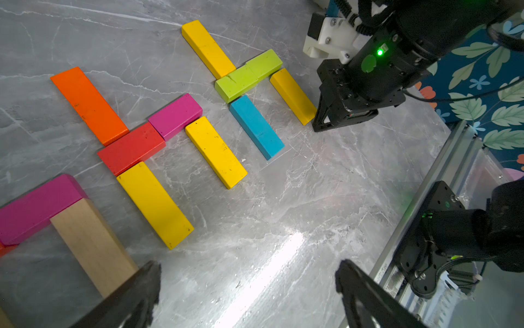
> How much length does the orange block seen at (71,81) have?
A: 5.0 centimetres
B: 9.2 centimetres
B
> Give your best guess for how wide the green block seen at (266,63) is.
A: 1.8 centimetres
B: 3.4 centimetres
B
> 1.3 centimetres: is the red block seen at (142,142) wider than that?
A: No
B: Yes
B
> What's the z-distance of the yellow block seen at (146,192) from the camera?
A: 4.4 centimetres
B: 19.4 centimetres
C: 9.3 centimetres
B
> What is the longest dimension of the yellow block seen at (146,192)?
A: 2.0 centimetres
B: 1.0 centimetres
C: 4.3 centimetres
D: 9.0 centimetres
D
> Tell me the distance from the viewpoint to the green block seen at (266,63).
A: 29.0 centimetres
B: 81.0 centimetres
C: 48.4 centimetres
A
